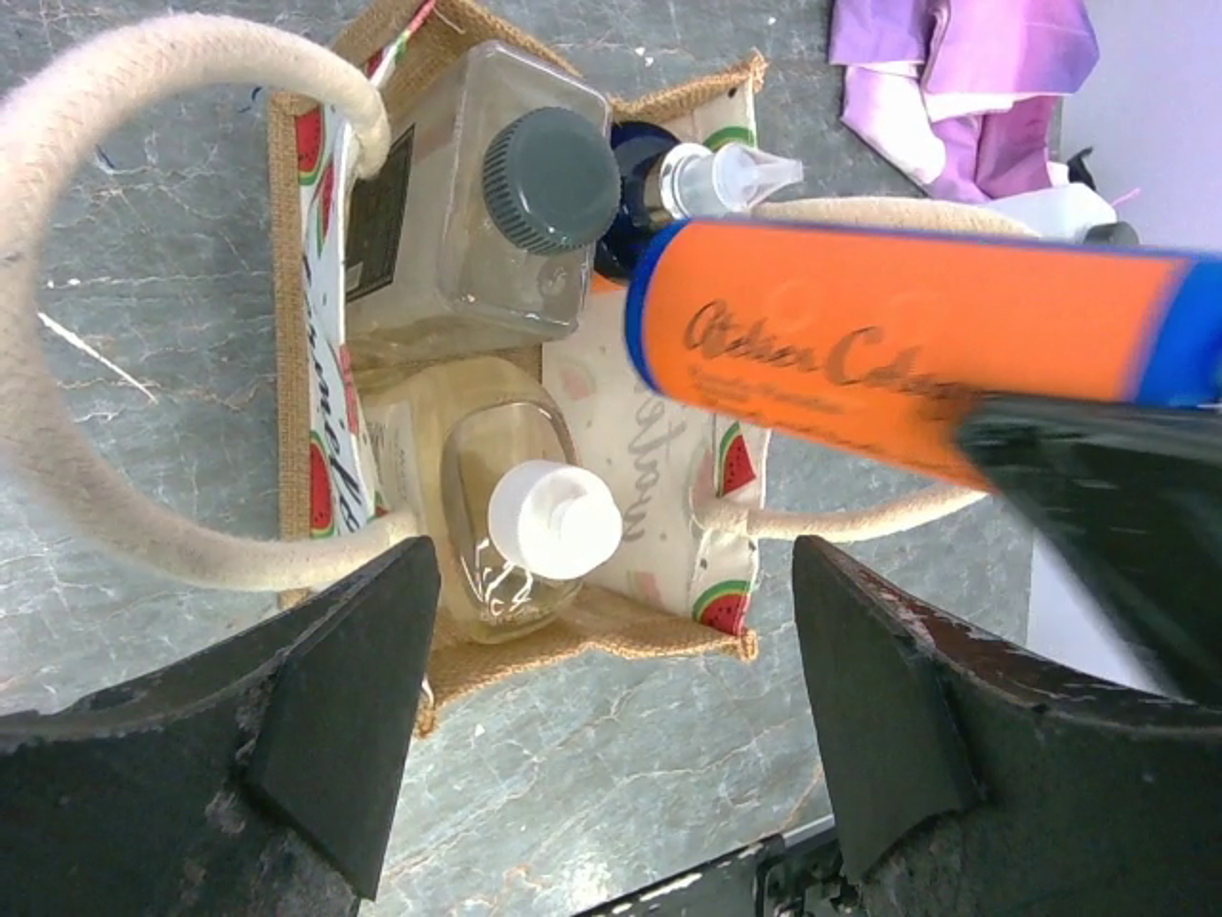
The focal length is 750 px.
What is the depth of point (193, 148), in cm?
29.5
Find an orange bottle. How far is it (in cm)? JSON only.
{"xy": [898, 354], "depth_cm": 15.7}
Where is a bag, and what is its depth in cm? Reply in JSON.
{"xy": [573, 627], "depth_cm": 24.8}
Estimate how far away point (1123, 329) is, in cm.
12.9
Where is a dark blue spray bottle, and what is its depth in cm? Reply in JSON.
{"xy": [716, 182], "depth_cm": 22.1}
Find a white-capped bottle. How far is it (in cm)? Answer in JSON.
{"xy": [554, 520], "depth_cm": 19.0}
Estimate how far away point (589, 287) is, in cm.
21.6
